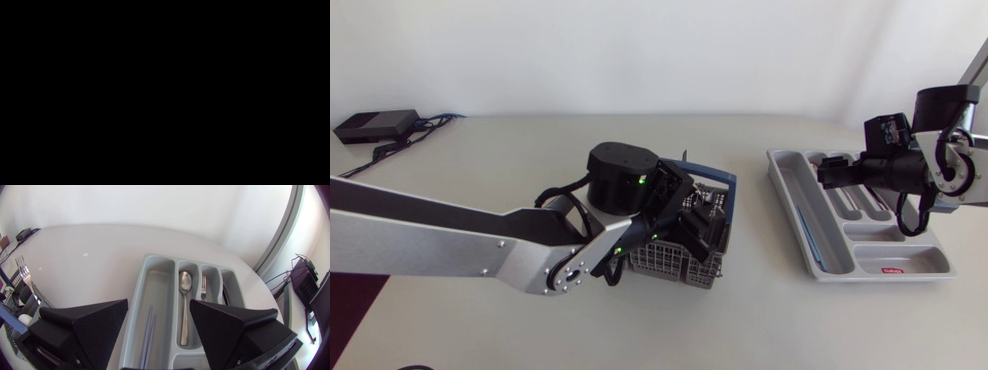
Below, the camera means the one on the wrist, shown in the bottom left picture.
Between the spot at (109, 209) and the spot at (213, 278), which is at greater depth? The spot at (109, 209)
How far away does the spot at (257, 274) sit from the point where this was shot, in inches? 17.4 in
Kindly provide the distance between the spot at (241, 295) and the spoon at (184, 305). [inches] 6.5 in
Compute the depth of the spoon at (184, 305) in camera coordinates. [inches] 11.1 in
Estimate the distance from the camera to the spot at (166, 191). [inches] 17.5 in
